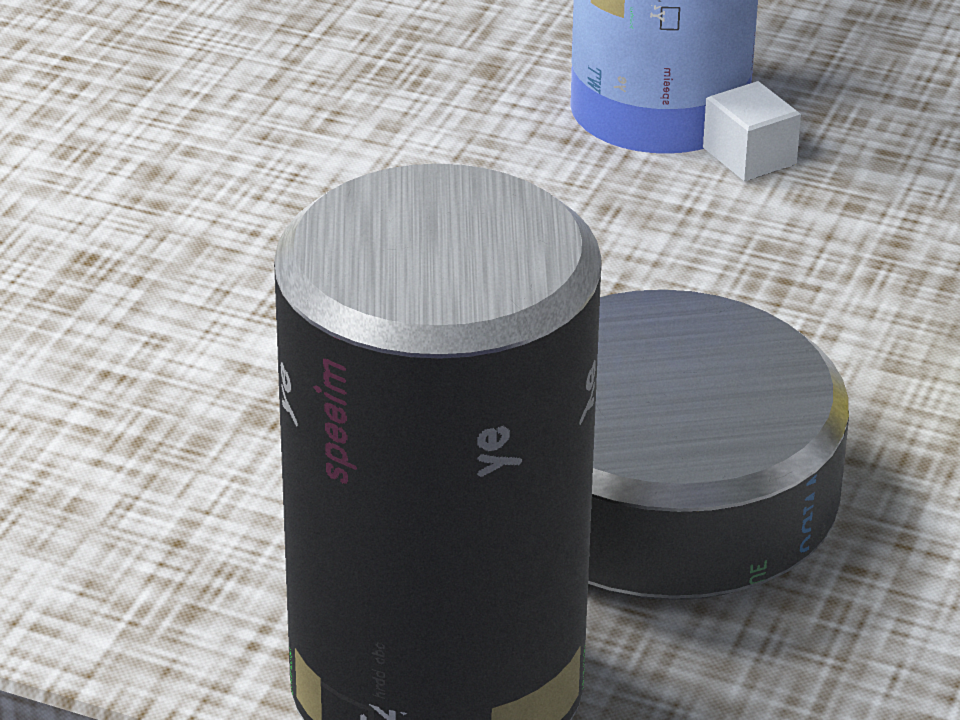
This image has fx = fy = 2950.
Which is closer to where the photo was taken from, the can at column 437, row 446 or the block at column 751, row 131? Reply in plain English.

Between the block at column 751, row 131 and the can at column 437, row 446, the nearer to the camera turns out to be the can.

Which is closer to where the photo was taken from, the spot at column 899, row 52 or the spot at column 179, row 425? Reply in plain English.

In the comparison between the spot at column 899, row 52 and the spot at column 179, row 425, the closer to the camera is the spot at column 179, row 425.

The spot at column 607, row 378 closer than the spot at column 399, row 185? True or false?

False.

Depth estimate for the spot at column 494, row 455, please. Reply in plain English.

The spot at column 494, row 455 appears at a camera distance of 0.586 m.

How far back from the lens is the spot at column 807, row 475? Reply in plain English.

Along the camera's viewing axis, the spot at column 807, row 475 is 0.679 m out.

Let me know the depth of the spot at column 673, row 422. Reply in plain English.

From where the picture was taken, the spot at column 673, row 422 is about 0.688 m away.

